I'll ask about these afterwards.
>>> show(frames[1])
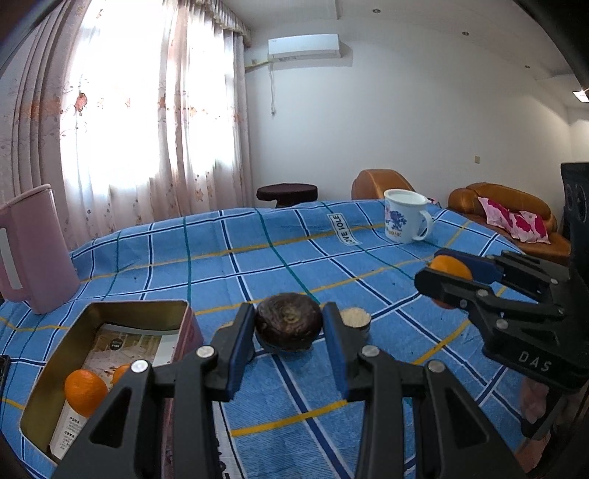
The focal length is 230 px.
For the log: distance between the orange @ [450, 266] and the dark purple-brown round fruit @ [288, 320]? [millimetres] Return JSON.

{"result_mm": 111}

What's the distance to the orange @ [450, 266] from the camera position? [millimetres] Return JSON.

{"result_mm": 121}

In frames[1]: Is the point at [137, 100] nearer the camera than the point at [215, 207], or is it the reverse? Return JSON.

{"result": "point at [137, 100]"}

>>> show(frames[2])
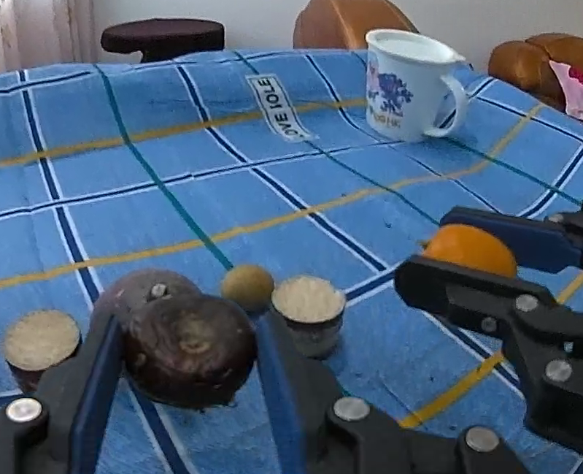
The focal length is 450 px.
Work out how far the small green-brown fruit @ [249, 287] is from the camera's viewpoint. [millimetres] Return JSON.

{"result_mm": 217}

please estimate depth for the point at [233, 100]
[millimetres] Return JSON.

{"result_mm": 416}

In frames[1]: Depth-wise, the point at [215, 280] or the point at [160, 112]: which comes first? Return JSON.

{"result": "point at [215, 280]"}

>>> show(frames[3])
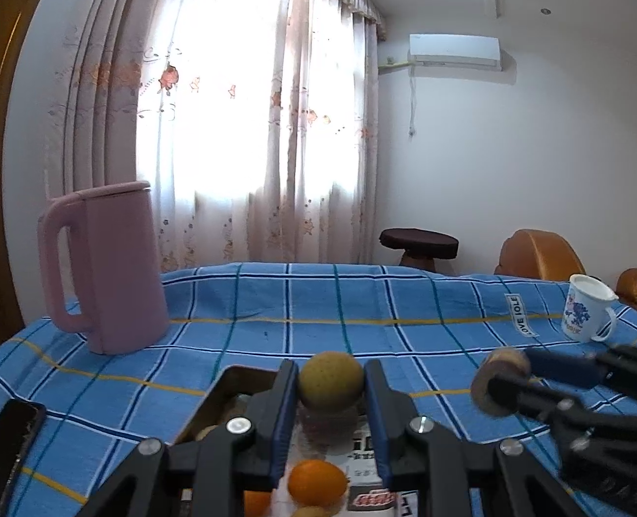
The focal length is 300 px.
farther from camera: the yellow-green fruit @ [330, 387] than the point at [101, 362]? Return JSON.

{"result": false}

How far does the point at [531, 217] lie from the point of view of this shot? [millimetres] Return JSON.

{"result_mm": 2024}

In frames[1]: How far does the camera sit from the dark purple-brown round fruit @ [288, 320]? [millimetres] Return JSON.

{"result_mm": 113}

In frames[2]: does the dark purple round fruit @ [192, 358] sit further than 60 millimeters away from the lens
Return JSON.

{"result": true}

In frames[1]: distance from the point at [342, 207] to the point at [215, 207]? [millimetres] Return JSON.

{"result_mm": 1616}

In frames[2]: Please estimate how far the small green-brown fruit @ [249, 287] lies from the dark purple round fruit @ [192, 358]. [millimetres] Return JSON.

{"result_mm": 107}

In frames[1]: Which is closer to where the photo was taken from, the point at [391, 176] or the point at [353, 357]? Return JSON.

{"result": "point at [353, 357]"}

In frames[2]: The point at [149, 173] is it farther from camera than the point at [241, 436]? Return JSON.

{"result": true}

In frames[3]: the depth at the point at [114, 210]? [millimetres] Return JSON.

{"result_mm": 296}

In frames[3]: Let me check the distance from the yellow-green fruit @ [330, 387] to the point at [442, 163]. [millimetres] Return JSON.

{"result_mm": 2620}

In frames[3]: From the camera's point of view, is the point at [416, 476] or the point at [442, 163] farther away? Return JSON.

{"result": "point at [442, 163]"}

